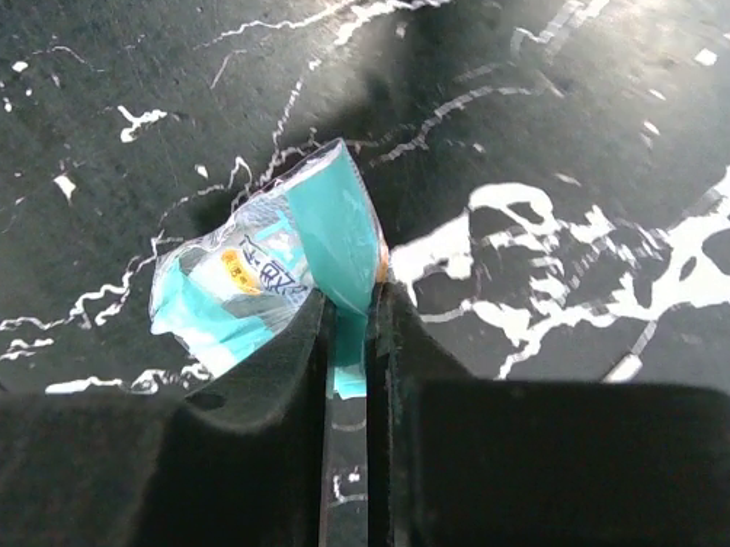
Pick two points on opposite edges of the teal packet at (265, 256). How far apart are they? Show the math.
Real size ≈ 5.0 cm
Endpoints: (183, 244), (386, 276)
Apparent size = sqrt((386 - 183)^2 + (276 - 244)^2) = 206 px
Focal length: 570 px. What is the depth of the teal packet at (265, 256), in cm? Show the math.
Depth = focal length * real size / apparent size = 570 * 5.0 / 206 = 13.8 cm
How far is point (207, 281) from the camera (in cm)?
13.9
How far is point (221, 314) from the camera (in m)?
0.141
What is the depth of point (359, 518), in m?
0.238
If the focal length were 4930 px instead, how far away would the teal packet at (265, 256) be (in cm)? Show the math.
Depth = focal length * real size / apparent size = 4930 * 5.0 / 206 = 119.7 cm
